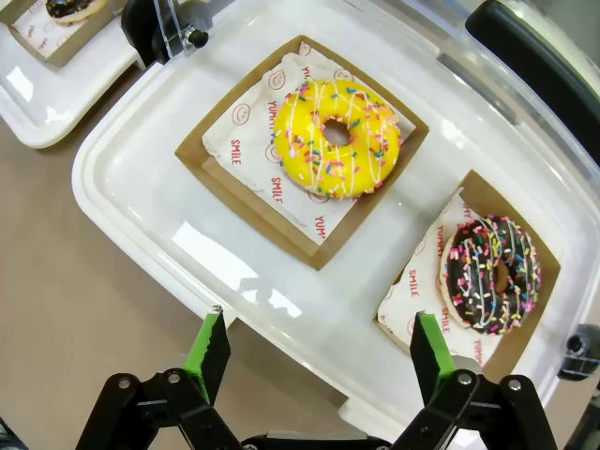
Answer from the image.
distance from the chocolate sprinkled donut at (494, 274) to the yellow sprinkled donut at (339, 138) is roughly 15.8 centimeters
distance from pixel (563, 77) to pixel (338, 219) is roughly 19.6 centimeters
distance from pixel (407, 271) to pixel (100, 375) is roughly 25.8 centimeters
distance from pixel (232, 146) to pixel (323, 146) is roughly 7.4 centimeters
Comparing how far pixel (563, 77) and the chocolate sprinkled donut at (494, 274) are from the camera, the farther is the chocolate sprinkled donut at (494, 274).
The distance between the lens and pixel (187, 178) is 24.9 centimeters.
